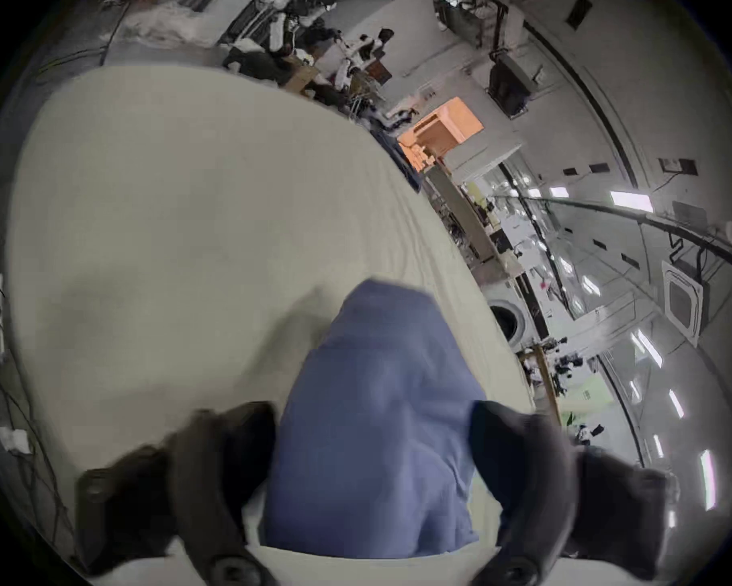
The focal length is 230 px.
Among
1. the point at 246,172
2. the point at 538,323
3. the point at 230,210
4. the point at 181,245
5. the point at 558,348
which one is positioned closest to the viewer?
the point at 181,245

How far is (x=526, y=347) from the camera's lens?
4.683 ft

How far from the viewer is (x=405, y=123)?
286.3 centimetres

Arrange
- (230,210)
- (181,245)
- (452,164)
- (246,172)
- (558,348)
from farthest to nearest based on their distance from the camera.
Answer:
(452,164) → (558,348) → (246,172) → (230,210) → (181,245)

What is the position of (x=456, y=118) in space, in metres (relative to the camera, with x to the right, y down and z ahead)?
(2.335, -4.599, 4.577)

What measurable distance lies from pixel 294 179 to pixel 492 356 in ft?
2.052

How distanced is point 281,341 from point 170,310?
0.219ft

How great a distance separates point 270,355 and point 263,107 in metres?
0.322

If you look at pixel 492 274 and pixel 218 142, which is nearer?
pixel 218 142

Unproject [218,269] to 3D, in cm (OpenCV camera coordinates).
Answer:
(-8.7, -1.4, 11.7)

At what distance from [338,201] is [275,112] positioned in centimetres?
17.9

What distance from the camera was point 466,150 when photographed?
187.29 inches

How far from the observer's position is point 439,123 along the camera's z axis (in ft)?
15.704

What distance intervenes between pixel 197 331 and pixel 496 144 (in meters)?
6.659

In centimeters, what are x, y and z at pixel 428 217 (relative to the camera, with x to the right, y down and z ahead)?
(21.0, -25.6, 72.5)

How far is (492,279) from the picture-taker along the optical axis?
56.39 inches

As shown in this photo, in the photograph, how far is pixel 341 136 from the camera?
0.410 m

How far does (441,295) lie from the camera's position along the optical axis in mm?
414

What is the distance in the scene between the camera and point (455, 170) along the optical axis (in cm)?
510.5

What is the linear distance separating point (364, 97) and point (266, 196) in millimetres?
4261

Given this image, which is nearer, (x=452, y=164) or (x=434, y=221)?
(x=434, y=221)

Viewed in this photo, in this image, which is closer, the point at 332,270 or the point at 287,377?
the point at 287,377

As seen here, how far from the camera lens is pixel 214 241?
0.393 feet
